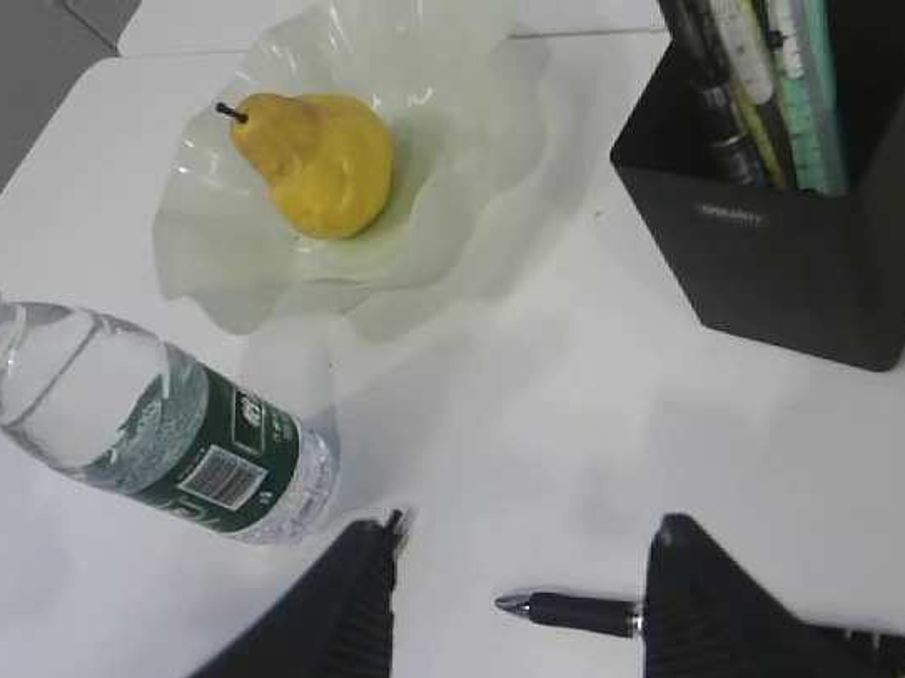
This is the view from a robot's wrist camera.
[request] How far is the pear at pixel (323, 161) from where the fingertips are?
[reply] 326 mm
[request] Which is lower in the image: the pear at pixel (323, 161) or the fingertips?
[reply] the fingertips
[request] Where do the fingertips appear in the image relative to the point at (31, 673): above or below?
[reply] above
